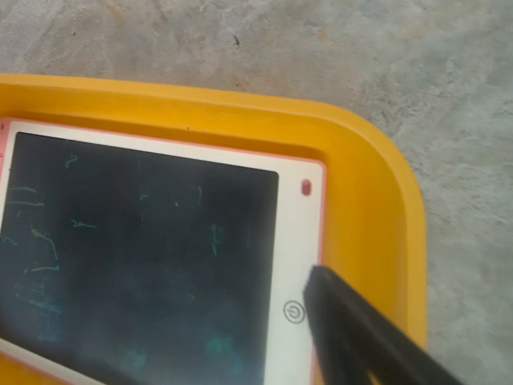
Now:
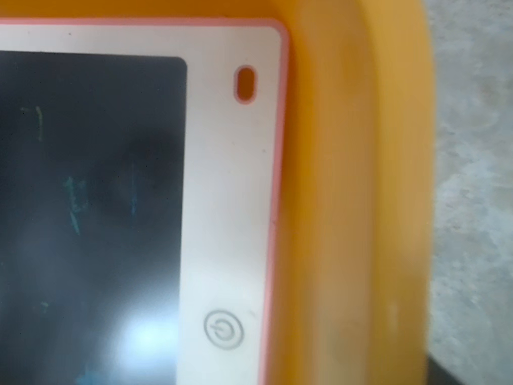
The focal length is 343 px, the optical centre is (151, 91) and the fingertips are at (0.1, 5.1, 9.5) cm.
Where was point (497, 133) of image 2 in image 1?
[489, 298]
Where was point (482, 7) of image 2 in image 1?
[483, 224]
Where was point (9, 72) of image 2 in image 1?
[185, 168]
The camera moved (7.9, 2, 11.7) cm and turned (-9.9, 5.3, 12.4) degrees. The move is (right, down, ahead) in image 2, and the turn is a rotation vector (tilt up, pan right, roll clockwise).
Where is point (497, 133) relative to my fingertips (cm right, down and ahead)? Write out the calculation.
In image 1: (489, 298)
Lens distortion: small
Without the rotation = (489, 298) rotated by (9.9, -5.3, -12.4) degrees = (438, 151)
Disparity in x = 438 - 497 = -59 px
Pixels from centre = 438 - 151 = 287 px
Depth = (focal length * move right - pixels from centre * move ahead) / disparity = (343 * 7.9 - 287 * 11.7) / (-59) = (2709.7 - 3357.9) / (-59) = -648.2 / (-59) = 11.0 cm
Right of the camera = (x - centre x) * depth / focal length = (497 - 151) * 11.0 / 343 = 11.1 cm
Down from the camera = (y - centre y) * depth / focal length = (133 - 91) * 11.0 / 343 = 1.3 cm
Offset = (right, down, depth) - fingertips = (11.1, 1.3, 11.0) - (0.1, 5.1, 9.5) = (11.0, -3.8, 1.5) cm
Would the fingertips close on that exact spot? no
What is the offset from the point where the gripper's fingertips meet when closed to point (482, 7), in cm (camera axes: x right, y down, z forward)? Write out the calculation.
In image 1: (483, 224)
Lens distortion: small, but non-square pixels can throw off triangulation
Depth: about 11.2 cm
Right of the camera: about 10.9 cm
Down from the camera: about -2.5 cm
Offset = (right, down, depth) - fingertips = (10.9, -2.5, 11.2) - (0.1, 5.1, 9.5) = (10.8, -7.6, 1.7) cm
Would the fingertips close on that exact spot? no
